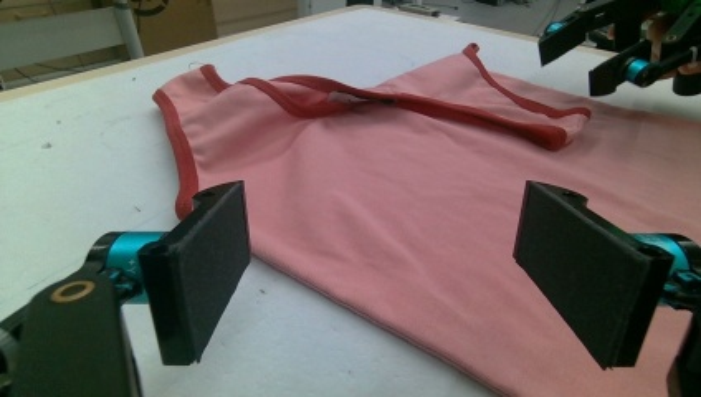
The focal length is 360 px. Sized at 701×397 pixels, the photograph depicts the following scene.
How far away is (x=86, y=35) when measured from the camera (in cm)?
149.3

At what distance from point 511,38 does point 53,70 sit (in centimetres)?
229.4

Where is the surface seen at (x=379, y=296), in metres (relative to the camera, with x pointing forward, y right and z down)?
(0.152, 0.012, 0.041)

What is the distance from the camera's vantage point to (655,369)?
133 mm

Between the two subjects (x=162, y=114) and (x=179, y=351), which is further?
(x=162, y=114)

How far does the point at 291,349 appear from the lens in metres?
0.132

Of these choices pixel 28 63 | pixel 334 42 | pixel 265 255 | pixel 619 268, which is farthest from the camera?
pixel 28 63

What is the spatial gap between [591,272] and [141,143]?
25.5cm

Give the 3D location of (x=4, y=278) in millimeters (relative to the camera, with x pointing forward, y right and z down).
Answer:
(149, -144, 33)

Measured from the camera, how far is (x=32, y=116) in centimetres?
25.7

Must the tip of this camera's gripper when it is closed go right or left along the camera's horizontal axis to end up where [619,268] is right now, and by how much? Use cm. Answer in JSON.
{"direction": "right", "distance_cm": 4.2}

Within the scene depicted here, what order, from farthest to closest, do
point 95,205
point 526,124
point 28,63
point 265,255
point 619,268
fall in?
point 28,63 → point 526,124 → point 95,205 → point 265,255 → point 619,268

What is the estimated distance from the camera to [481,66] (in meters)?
0.328

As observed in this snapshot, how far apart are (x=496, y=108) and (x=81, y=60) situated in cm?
234.9

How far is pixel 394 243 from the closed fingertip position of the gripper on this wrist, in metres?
0.066

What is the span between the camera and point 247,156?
0.747ft

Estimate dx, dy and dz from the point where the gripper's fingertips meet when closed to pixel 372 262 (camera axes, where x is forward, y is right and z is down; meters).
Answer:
(0.053, 0.001, 0.022)

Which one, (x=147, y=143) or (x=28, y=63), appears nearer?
(x=147, y=143)

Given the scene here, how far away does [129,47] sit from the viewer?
1.571 m

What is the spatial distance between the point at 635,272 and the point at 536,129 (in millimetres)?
217

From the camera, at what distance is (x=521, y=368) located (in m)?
0.131

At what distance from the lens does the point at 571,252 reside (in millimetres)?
82

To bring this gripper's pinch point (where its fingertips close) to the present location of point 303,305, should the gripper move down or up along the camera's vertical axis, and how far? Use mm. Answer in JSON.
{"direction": "down", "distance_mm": 36}

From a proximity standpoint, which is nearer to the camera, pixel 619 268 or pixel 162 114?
pixel 619 268

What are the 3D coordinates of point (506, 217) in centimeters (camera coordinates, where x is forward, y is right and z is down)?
(19.6, 8.5, 1.0)

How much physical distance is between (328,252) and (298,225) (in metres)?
0.024

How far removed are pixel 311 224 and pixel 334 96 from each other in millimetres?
125
